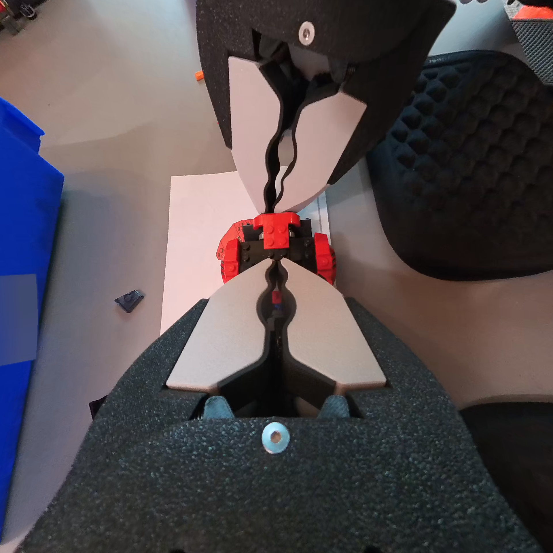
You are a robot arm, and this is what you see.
Please tell me the depth of the spot at (52, 181) as seen from the camera. Measure in cm. Roughly is fine.
19 centimetres.
Looking at this photo, what's the depth of the spot at (532, 292) in cm? Roughly is fine.
15 centimetres.
I'm wondering how far the spot at (532, 292) is from the spot at (52, 181). Measure in cm. Roughly is fine.
37 centimetres.
Distance from the spot at (384, 371) to the spot at (389, 154) in cm? Roughly is fine.
16 centimetres.
How much distance separates the camera from the spot at (389, 154) in cm? Roughly is fine.
17 centimetres.
